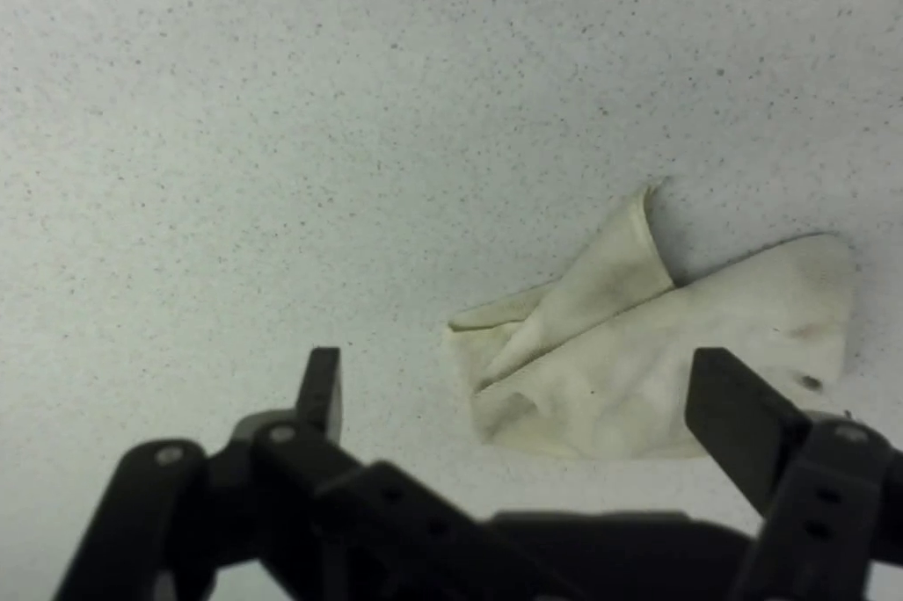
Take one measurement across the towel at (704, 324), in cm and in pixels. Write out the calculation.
Actual size ≈ 20.5 cm
Endpoints: (452, 318), (847, 328)
Size in pixels = √((847 - 452)² + (328 - 318)²) = 395 px
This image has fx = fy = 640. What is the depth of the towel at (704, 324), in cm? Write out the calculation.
Distance = focal length × actual size / size in pixels = 640 × 20.5 / 395 = 33.2 cm
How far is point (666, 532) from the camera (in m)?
0.093
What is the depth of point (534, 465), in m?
0.422
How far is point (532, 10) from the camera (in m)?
0.275
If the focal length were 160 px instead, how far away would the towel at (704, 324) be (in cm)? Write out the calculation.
Distance = focal length × actual size / size in pixels = 160 × 20.5 / 395 = 8.3 cm
